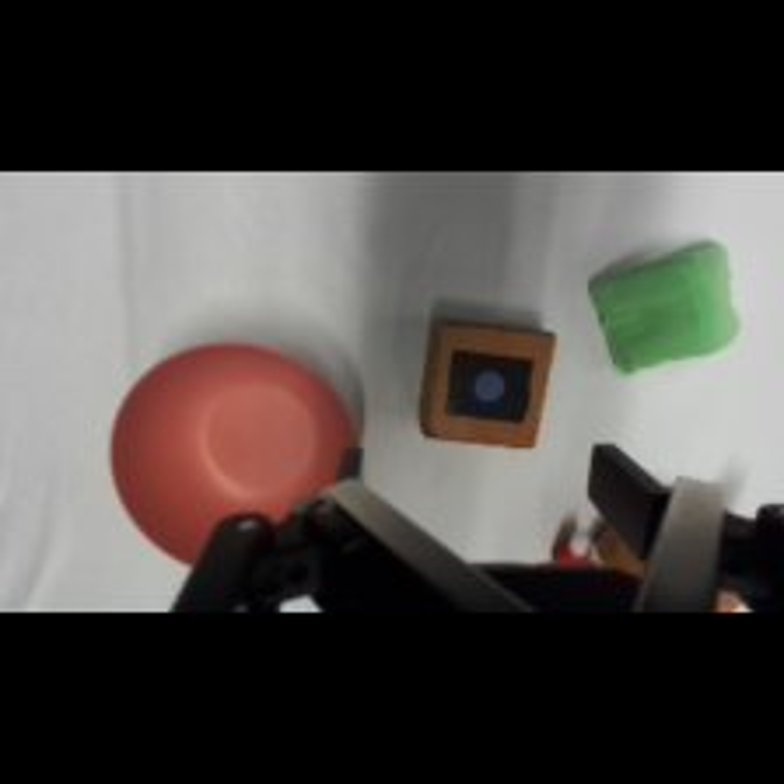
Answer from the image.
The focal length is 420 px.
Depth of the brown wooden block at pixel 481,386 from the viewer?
31 cm

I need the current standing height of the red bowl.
6 cm

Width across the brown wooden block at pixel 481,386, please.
9 cm

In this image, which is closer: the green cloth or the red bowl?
the green cloth

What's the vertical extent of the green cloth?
5 cm

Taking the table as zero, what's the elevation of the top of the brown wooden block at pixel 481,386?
4 cm

